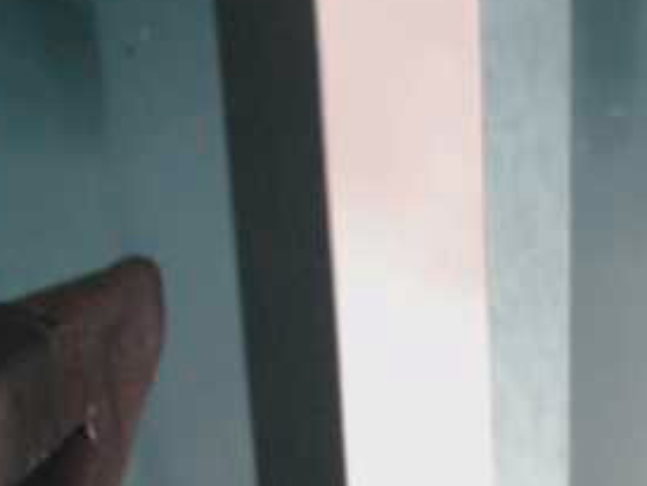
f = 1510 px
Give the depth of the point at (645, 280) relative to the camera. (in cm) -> 18.7 centimetres.
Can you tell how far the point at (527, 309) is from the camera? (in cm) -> 18.9 centimetres.
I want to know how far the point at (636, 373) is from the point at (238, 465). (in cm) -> 5.4 centimetres.
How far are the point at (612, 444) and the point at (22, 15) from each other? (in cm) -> 9.2 centimetres.
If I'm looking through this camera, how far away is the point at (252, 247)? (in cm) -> 19.0 centimetres.
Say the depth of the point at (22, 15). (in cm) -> 18.3 centimetres.
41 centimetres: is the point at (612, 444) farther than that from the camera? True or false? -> False.
